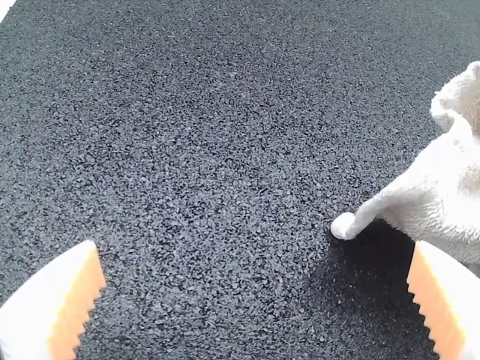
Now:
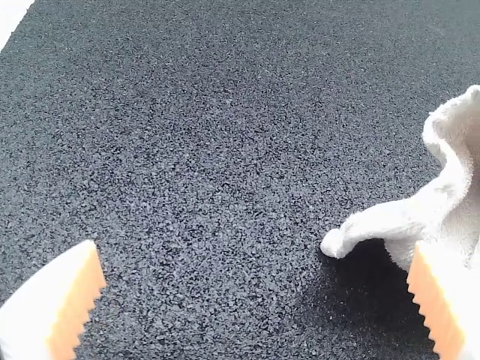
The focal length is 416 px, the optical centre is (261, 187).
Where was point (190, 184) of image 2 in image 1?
[191, 159]
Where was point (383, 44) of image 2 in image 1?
[390, 24]
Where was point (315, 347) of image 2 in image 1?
[323, 333]
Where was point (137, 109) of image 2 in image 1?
[137, 81]
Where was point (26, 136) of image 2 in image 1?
[21, 110]
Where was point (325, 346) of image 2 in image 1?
[334, 332]
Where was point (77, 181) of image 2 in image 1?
[73, 155]
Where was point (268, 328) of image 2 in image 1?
[273, 313]
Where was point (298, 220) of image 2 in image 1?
[305, 198]
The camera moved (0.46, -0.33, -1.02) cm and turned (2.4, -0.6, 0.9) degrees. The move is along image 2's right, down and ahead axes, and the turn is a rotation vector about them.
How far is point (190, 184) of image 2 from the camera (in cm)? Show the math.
In image 1: (191, 159)
Lens distortion: small
With the camera's turn undone = (191, 159) rotated by (-2.4, 0.6, -0.9) degrees = (195, 178)
Parallax in y = 178 - 184 = -6 px, too small to triangulate
Estimated depth ≈ 20.2 cm
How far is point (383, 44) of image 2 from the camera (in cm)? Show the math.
In image 1: (390, 24)
Lens distortion: too large to triangulate
Estimated depth ≈ 31.9 cm
